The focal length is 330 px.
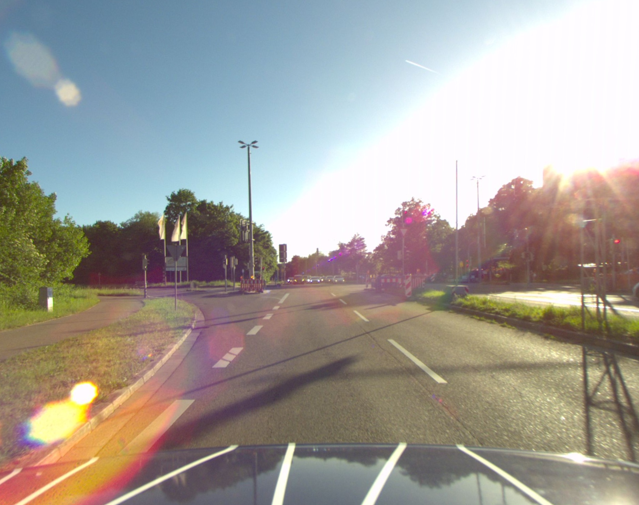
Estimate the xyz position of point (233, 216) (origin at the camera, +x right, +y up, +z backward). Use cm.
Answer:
(-1918, 781, -7167)

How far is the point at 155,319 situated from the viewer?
11.5 metres

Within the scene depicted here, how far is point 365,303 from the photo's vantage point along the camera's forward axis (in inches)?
674

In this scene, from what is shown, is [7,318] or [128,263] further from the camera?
[128,263]

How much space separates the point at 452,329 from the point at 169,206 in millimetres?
70911

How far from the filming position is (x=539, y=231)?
54.5 metres

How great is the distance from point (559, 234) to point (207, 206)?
65.2 metres

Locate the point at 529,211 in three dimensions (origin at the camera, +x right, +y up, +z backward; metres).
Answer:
(33.53, 6.24, -56.78)

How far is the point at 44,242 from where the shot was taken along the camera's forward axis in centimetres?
2083

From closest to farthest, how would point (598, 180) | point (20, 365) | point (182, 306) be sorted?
point (20, 365), point (598, 180), point (182, 306)

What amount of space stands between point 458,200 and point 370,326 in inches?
312

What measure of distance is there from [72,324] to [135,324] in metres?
2.42

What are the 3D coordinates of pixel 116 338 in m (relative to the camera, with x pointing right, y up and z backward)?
(-5.40, -2.27, -8.09)

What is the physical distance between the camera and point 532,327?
27.6 feet

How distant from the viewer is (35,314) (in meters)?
11.4

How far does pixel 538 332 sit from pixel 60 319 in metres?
15.3

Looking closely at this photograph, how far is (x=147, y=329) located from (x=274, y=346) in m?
4.99

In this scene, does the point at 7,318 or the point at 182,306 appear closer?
the point at 7,318

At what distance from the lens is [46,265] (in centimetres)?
2291

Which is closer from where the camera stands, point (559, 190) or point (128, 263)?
point (559, 190)

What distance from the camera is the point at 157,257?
70130 millimetres

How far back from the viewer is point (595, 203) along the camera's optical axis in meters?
6.96

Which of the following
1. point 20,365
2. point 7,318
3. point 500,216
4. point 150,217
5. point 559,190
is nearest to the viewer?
point 20,365
